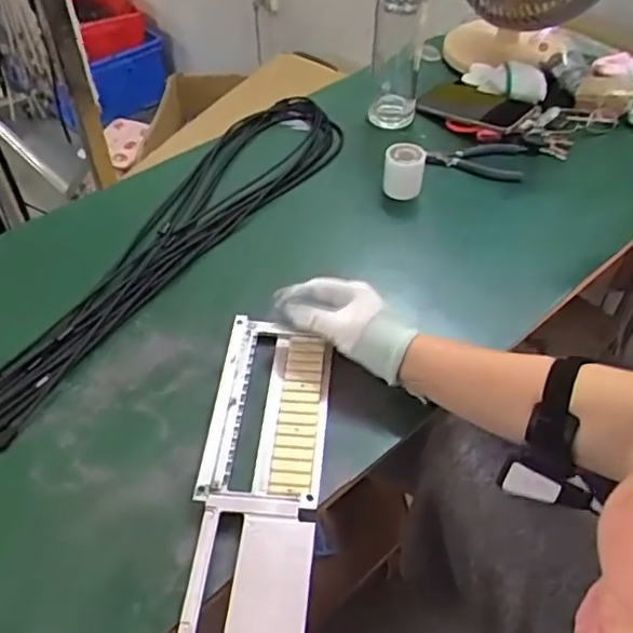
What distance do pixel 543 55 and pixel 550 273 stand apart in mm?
428

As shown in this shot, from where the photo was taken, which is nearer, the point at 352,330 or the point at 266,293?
the point at 352,330

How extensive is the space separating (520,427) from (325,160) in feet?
1.473

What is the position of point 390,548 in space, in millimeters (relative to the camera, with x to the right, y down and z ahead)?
(107, 336, 954)

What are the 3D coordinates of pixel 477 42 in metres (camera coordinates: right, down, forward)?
(0.262, -0.445, 1.070)

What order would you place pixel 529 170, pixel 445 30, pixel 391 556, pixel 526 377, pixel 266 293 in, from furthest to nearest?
1. pixel 445 30
2. pixel 391 556
3. pixel 529 170
4. pixel 266 293
5. pixel 526 377

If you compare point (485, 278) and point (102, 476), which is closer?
point (102, 476)

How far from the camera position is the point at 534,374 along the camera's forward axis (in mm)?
542

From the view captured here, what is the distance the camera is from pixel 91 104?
4.219 ft

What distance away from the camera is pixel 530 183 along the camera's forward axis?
2.765ft

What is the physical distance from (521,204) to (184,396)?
1.608ft

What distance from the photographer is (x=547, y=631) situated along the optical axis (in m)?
0.539

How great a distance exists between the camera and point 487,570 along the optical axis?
1.841 feet

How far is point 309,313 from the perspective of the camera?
60.9 centimetres

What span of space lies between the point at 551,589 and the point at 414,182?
1.561ft

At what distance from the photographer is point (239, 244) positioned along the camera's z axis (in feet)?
2.571

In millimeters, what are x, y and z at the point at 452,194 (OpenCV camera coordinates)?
(170, -152, 825)

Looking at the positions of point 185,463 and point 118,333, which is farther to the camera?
point 118,333

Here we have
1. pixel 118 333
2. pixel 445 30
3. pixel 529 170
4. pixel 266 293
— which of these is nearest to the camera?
pixel 118 333

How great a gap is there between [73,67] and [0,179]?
323 mm

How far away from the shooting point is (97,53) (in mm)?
2157

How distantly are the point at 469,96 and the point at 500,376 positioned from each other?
572mm

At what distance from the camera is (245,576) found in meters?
0.507
